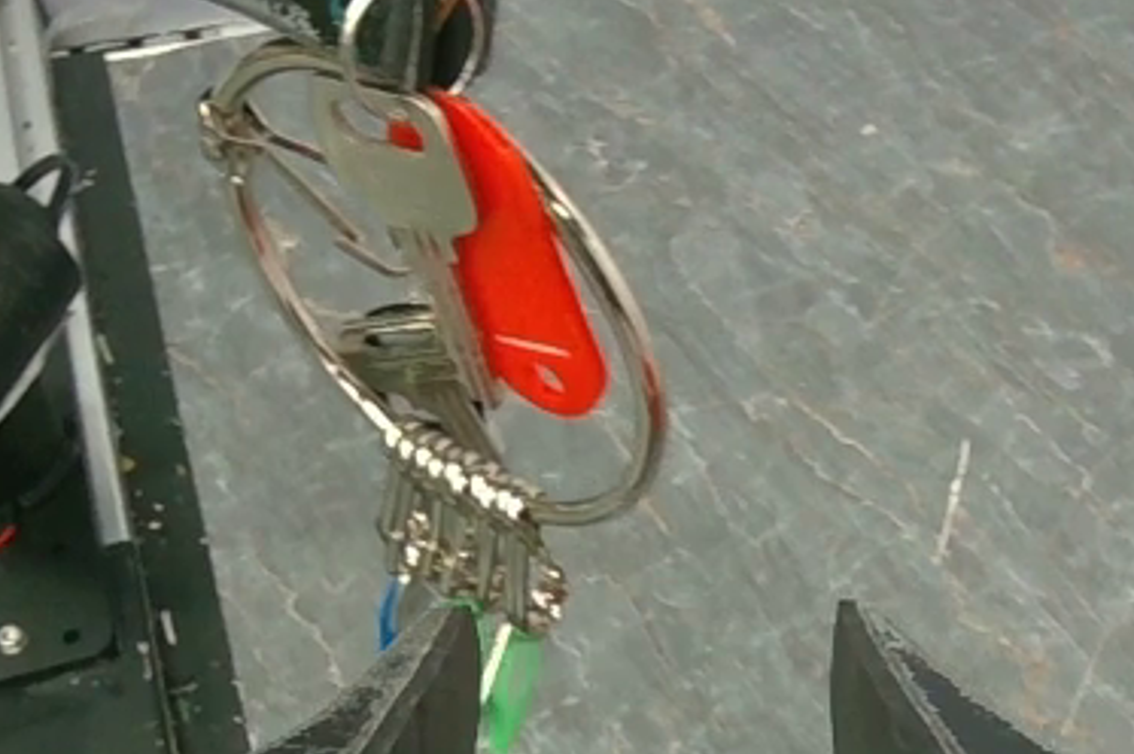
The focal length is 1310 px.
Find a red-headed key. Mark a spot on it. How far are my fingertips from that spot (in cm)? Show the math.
Where the fingertips would meet: at (654, 638), depth: about 14.9 cm
Red-headed key: at (524, 269), depth: about 16.0 cm
Ahead = object depth - fingertip depth = 16.0 - 14.9 = 1.1 cm
Right of the fingertips: about -1.6 cm
Down from the fingertips: about -4.4 cm
Straight-line distance = sqrt(ahead^2 + right^2 + down^2) = sqrt(1.1^2 + (-1.6)^2 + (-4.4)^2) = 4.8 cm
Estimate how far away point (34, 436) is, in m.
0.503
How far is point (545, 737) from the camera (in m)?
0.504
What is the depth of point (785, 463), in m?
0.584
